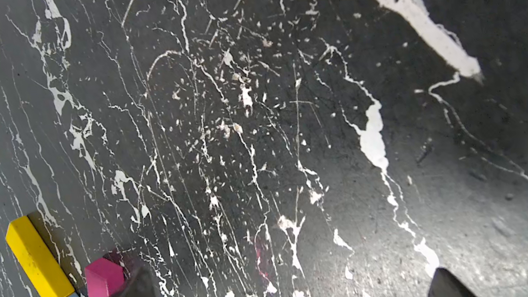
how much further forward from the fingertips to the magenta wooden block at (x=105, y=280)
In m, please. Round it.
0.09 m
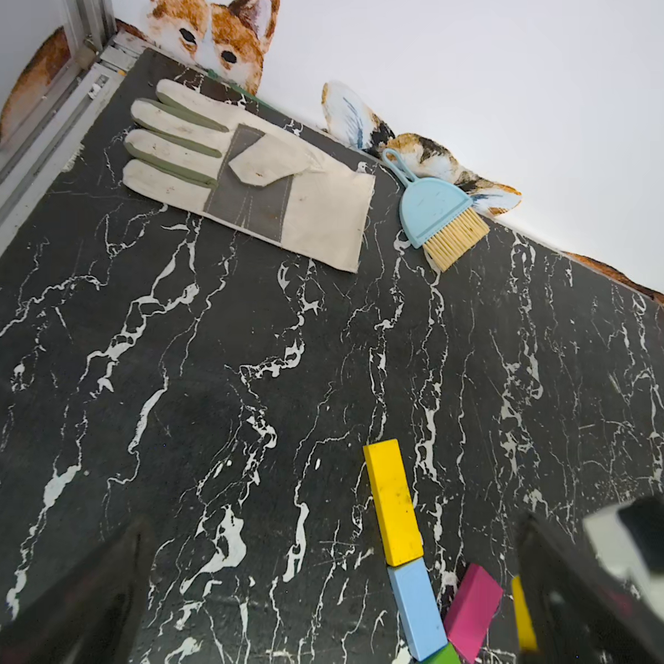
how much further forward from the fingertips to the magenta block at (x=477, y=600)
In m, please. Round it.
0.12 m
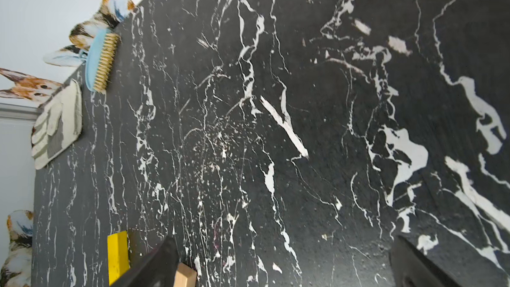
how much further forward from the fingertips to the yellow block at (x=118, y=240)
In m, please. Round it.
0.15 m
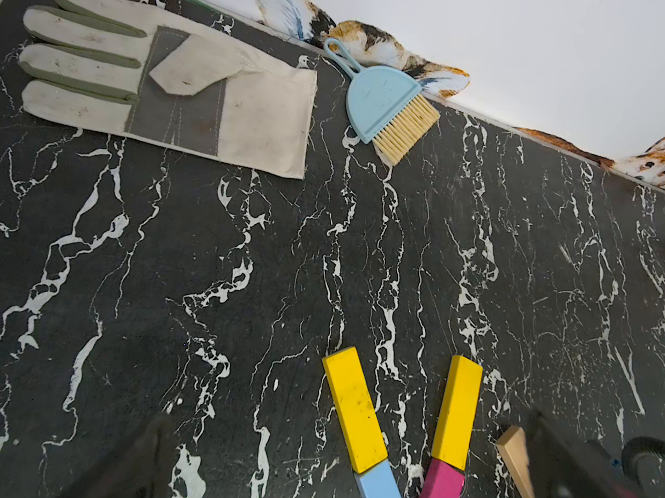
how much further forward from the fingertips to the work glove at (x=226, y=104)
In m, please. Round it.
0.31 m
